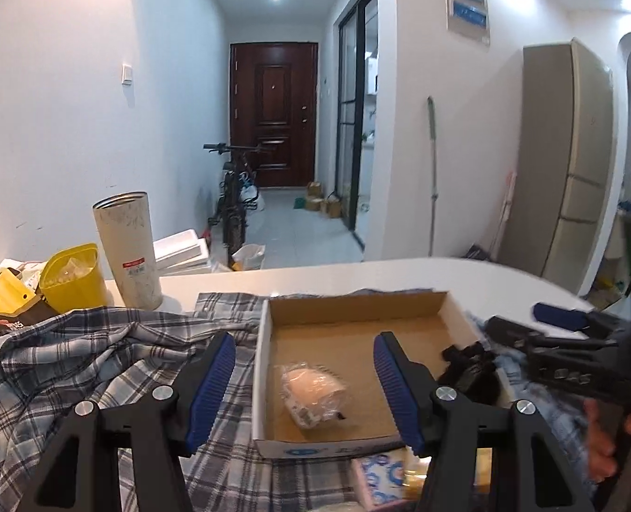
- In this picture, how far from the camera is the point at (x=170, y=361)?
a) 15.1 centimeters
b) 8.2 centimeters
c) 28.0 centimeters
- c
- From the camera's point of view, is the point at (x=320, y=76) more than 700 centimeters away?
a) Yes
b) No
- b
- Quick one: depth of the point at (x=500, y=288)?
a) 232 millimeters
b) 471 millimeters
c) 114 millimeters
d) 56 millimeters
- b
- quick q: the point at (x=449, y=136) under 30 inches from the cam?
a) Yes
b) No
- b
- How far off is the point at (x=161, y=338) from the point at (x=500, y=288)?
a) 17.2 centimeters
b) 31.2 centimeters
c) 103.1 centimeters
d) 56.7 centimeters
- d
